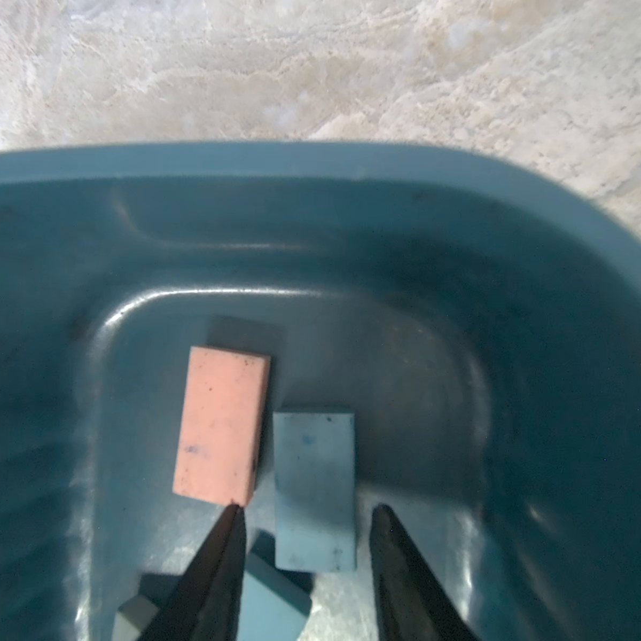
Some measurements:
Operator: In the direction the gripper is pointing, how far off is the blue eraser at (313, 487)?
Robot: Approximately 1.4 cm.
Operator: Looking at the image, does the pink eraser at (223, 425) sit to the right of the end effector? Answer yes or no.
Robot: no
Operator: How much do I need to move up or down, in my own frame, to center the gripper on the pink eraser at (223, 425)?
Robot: Looks like 1.0 cm up.
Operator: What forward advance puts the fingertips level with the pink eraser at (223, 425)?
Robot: Looks like 2.4 cm.
